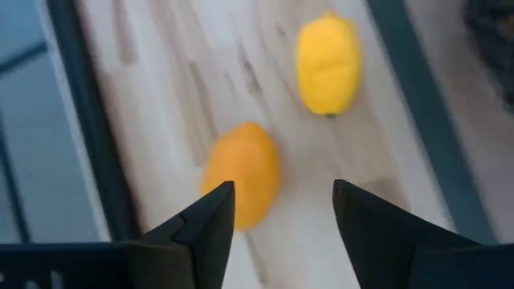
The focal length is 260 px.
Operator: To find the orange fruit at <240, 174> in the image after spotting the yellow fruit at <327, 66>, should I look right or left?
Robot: left
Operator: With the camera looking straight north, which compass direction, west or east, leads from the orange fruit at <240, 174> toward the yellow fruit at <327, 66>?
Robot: east
